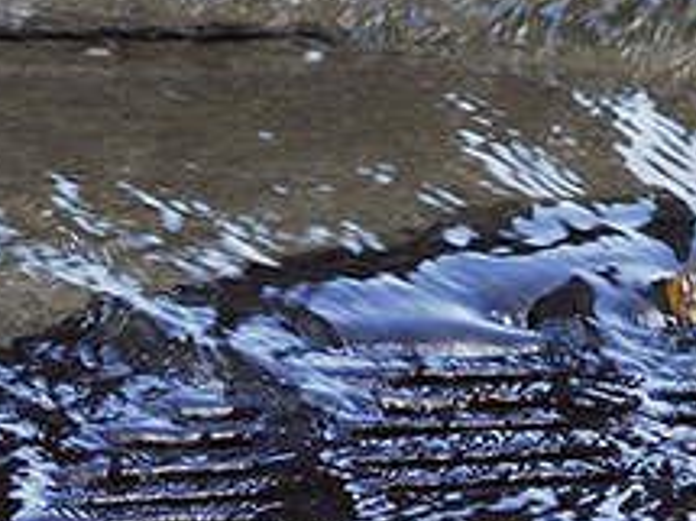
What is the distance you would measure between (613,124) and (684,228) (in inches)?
14.2

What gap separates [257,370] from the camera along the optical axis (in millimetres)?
3119

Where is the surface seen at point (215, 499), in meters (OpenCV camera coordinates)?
(-0.12, 0.21, 2.81)

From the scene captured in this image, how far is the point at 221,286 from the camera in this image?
10.8 feet

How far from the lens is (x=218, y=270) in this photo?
334cm

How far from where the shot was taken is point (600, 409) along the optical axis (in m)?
2.98

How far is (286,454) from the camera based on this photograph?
2913 millimetres

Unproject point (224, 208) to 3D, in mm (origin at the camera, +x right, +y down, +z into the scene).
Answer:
(-132, -57, 3498)

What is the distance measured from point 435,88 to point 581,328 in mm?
740

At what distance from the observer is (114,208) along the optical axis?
138 inches

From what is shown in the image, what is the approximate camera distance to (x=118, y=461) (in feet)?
9.55

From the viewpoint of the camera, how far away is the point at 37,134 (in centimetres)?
376

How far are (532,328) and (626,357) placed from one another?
0.14 meters

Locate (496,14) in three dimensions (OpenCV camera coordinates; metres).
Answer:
(0.20, -0.33, 4.14)

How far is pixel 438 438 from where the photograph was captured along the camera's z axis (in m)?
2.93
